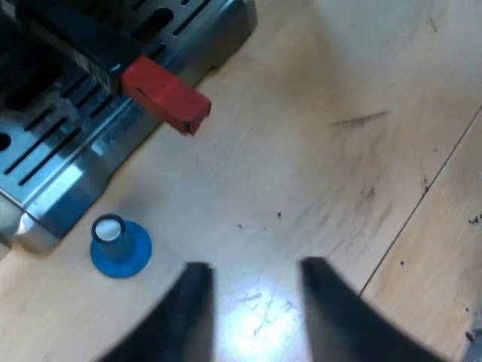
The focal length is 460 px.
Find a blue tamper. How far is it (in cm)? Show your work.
Pixel: (121, 246)
Endpoints: (91, 245), (151, 245)
Apparent size = 151 - 91 = 60 px
True size: about 4.9 cm
Depth = focal length * true size / apparent size = 460 * 4.9 / 60 = 37.6 cm
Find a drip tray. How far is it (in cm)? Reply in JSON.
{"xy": [68, 133], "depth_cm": 38.0}
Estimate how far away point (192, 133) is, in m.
0.245
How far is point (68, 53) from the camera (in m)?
0.260
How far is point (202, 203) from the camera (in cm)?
42.9
